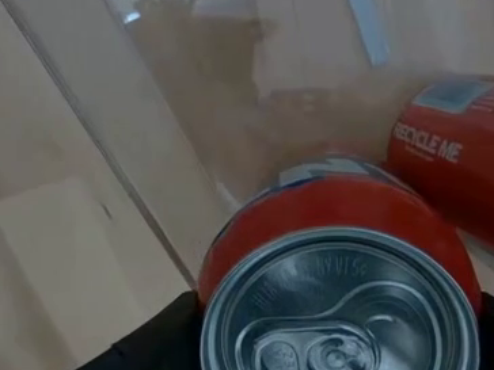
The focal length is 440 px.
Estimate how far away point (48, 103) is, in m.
0.178
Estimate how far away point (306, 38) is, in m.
0.184
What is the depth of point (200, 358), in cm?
8.5
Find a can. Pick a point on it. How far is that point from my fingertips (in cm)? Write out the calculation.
Where the fingertips would meet: pixel (330, 307), depth ≈ 10.9 cm
Can: pixel (338, 286), depth ≈ 8.0 cm
Ahead = object depth - fingertip depth = 8.0 - 10.9 = -2.9 cm
Right of the fingertips ≈ -0.1 cm
Down from the fingertips ≈ -0.9 cm
Distance = sqrt(ahead^2 + right^2 + down^2) = sqrt((-2.9)^2 + (-0.1)^2 + (-0.9)^2) = 3.0 cm
